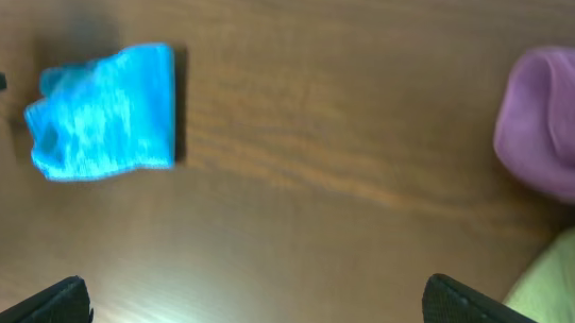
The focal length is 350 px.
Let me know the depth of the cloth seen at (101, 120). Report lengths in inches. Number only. 13.8
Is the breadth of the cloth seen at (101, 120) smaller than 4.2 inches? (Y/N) N
